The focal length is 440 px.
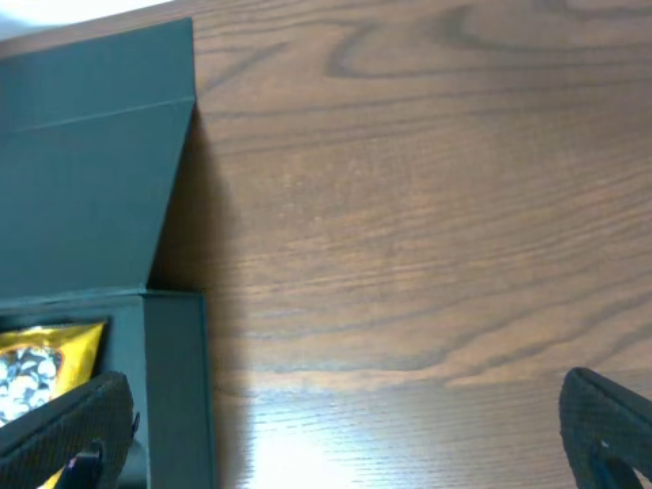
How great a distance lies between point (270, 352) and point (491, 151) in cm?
22.6

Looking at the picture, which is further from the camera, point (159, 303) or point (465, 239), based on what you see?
point (465, 239)

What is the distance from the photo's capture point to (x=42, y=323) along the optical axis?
0.379m

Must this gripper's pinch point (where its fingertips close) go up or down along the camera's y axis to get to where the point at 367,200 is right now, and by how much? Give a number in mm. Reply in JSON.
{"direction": "up", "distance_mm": 69}

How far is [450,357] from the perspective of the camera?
31.5 centimetres

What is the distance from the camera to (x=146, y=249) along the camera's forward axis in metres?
0.295

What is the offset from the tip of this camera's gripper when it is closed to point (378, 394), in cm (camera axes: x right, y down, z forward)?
(3.6, 7.6, 22.7)

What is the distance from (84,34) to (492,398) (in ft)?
1.539

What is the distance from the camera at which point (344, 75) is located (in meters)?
0.357

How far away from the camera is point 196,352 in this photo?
335 mm

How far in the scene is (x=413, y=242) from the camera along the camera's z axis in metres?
0.330

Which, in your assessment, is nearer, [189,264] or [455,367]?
[455,367]

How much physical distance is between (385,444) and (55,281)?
10.00 inches

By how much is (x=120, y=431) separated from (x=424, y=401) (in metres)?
0.260

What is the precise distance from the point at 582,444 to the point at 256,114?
339 millimetres

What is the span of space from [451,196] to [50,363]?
1.073ft

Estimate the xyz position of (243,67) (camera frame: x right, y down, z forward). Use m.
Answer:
(-0.070, -0.151, 0.376)

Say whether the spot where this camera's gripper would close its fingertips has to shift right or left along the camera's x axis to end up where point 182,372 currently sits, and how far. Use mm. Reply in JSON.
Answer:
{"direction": "left", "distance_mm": 103}

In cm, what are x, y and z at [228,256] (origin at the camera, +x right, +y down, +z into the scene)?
(-7.8, 0.9, 35.8)

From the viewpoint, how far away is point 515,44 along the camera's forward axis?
0.333 m

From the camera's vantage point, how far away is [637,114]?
0.309 m

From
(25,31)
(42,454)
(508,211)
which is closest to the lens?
(42,454)

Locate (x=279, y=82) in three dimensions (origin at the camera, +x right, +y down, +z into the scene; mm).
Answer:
(-39, -135, 368)

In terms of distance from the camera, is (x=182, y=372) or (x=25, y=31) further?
(x=25, y=31)

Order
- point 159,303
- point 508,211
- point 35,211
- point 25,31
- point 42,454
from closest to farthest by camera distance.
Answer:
point 42,454
point 159,303
point 508,211
point 35,211
point 25,31

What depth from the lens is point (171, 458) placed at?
28.6 centimetres

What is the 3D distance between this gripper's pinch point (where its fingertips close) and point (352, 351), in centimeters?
23.9
